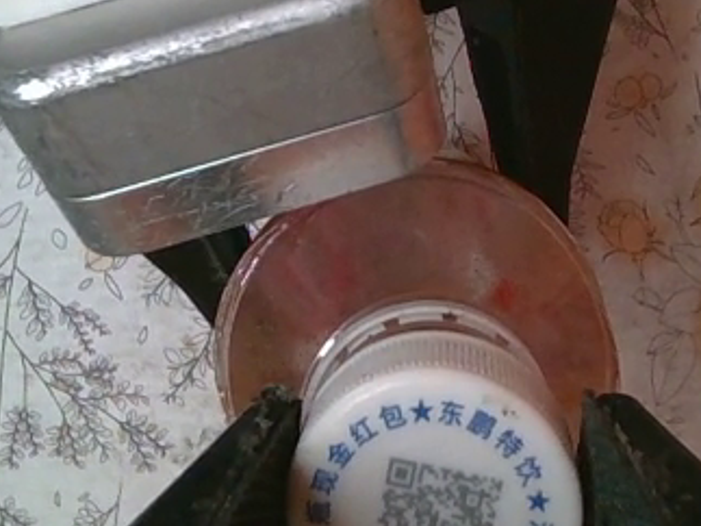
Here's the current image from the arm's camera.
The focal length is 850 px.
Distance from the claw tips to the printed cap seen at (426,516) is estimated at 0.4 inches.
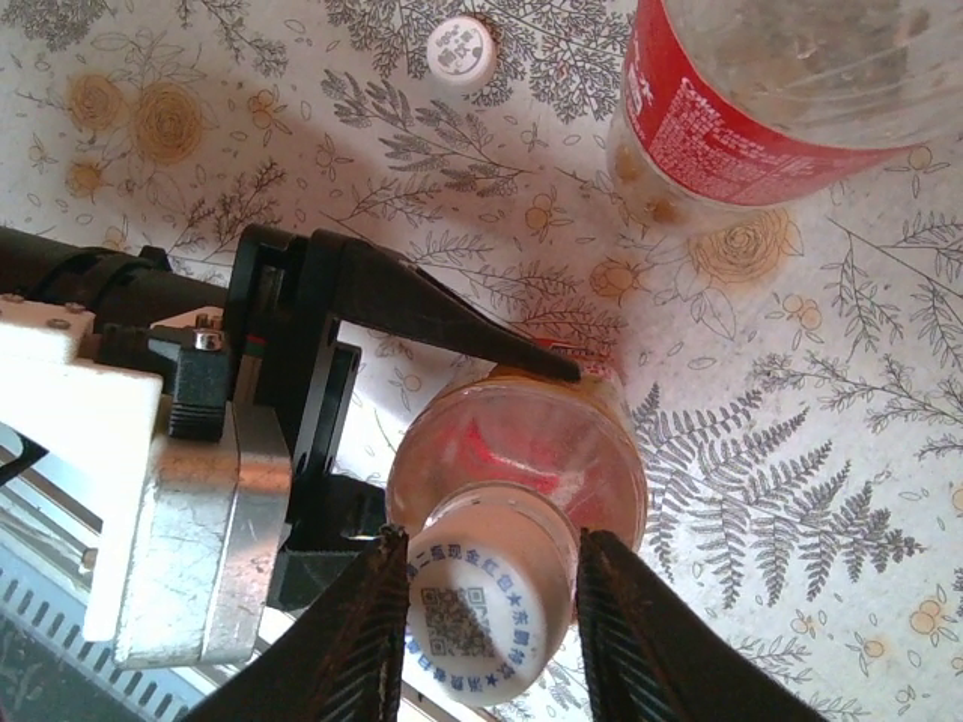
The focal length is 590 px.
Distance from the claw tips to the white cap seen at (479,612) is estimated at 0.3 inches.
